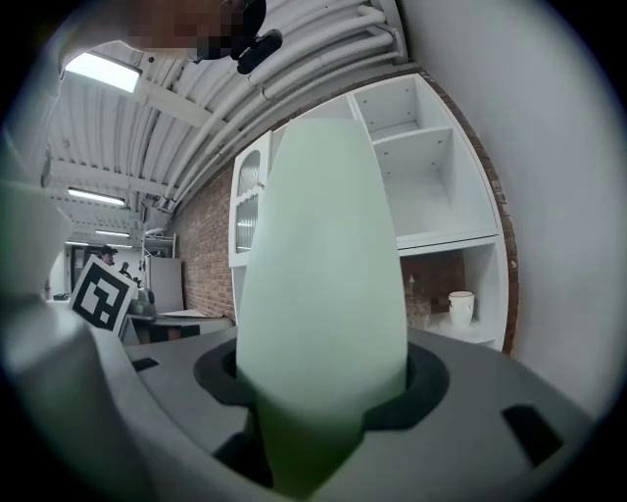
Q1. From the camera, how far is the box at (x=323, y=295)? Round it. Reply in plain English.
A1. The z-distance from the camera to the box at (x=323, y=295) is 6 cm.

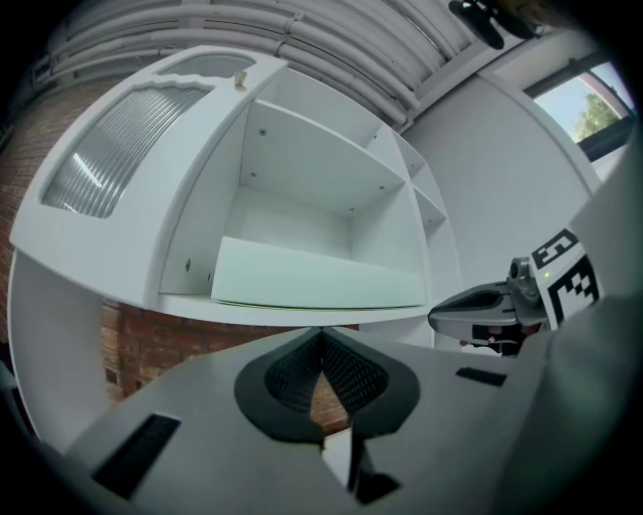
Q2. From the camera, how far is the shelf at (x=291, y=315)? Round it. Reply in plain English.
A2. The z-distance from the camera to the shelf at (x=291, y=315) is 14 cm.

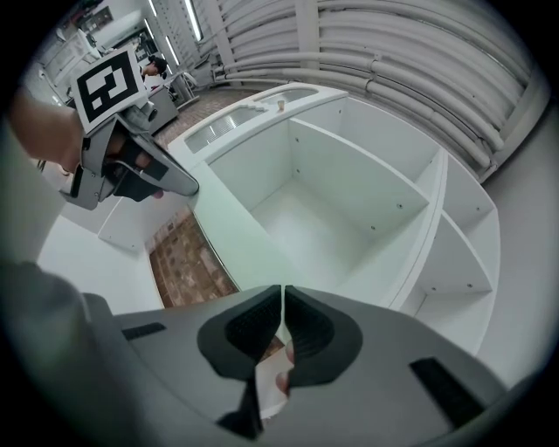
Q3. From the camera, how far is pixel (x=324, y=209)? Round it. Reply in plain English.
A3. The z-distance from the camera to pixel (x=324, y=209) is 44 cm.

